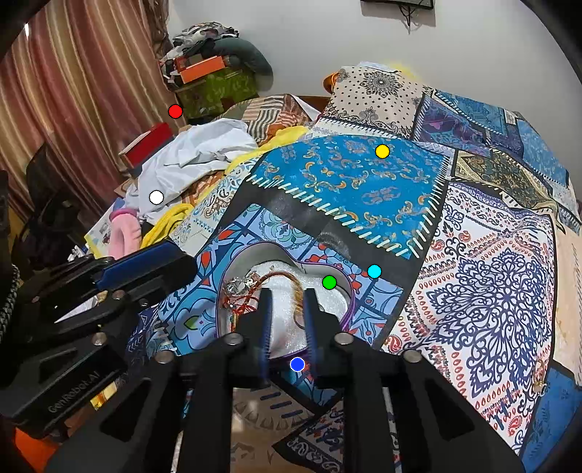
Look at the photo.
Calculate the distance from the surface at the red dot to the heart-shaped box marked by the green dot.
174.6 cm
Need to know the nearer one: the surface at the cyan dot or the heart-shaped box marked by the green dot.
the heart-shaped box marked by the green dot
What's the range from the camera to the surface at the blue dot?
14.2 cm
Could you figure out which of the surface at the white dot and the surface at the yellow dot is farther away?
the surface at the white dot
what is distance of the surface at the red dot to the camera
132.7 cm
